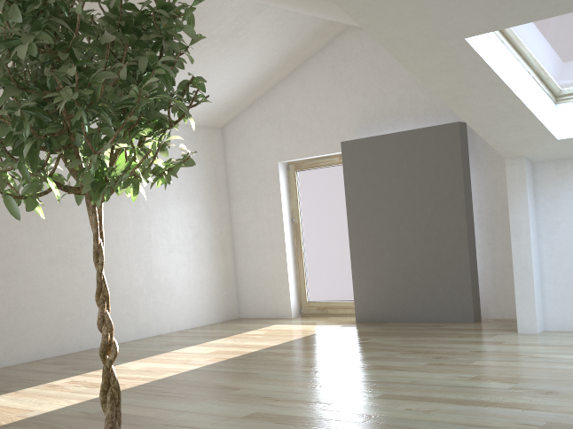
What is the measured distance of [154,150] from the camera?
2259mm

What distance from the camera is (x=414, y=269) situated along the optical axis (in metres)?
9.19

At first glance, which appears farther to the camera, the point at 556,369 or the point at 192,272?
the point at 192,272

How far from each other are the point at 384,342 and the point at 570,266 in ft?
6.36

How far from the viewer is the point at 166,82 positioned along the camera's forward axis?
1.99 m

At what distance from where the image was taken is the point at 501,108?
22.2ft

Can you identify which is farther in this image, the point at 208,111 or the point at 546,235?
the point at 208,111

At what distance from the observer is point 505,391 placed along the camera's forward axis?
521 centimetres

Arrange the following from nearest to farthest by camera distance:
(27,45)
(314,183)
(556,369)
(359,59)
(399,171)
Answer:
(27,45) → (556,369) → (399,171) → (359,59) → (314,183)

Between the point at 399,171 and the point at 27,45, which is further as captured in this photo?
the point at 399,171

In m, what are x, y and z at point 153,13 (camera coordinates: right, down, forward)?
(-0.36, -0.54, 2.18)

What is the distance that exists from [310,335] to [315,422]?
13.3 ft

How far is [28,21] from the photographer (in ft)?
6.25

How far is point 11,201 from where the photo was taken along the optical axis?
2120 millimetres

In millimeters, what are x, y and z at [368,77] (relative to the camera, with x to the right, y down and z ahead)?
(1016, -1685, 9876)

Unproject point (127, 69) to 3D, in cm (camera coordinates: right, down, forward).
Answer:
(-42, -38, 213)

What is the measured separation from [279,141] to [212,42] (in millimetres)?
2107

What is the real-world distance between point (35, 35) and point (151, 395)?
4.67 m

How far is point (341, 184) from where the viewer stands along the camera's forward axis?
34.3 ft

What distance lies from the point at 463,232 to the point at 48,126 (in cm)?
726

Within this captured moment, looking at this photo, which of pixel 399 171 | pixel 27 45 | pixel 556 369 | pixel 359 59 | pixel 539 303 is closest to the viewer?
pixel 27 45

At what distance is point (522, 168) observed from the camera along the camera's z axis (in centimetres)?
760

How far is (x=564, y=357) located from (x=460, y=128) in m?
3.35
